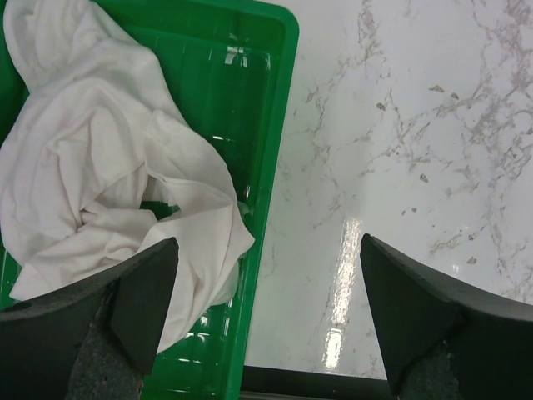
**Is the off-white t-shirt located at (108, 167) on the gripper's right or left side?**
left

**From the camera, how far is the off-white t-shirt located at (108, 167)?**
25.4 cm

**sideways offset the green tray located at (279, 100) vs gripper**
0.8 cm right

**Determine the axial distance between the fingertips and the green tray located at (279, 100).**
14.5 cm

